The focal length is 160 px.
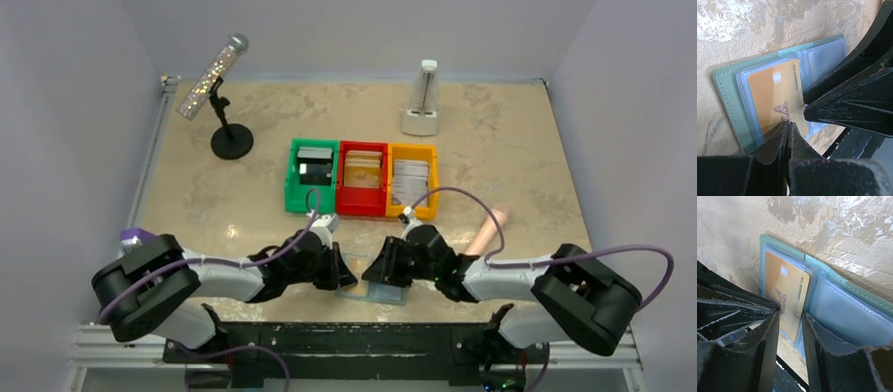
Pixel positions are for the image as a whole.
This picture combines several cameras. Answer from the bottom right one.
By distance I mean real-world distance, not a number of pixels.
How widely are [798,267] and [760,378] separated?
0.09 meters

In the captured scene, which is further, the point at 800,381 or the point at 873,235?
the point at 800,381

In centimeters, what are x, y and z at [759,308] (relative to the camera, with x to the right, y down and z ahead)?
(-3.5, 1.4, 15.6)

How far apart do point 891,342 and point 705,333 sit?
0.536 ft

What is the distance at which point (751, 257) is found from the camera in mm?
197

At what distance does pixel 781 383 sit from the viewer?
233 mm

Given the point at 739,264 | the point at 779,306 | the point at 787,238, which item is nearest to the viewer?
the point at 787,238

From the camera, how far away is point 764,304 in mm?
163

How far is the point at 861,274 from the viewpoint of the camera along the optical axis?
0.10 metres

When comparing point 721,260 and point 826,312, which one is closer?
point 826,312

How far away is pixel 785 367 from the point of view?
0.21m

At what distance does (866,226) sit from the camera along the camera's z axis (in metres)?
0.09

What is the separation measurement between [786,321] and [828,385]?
0.363 ft

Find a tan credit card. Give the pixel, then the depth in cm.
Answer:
(788,294), 15.2 cm

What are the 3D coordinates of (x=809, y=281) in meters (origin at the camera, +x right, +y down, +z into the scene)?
(0.012, -0.010, 0.129)

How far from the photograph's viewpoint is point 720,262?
27.7 cm

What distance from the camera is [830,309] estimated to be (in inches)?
5.00

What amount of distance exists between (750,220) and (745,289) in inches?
3.86
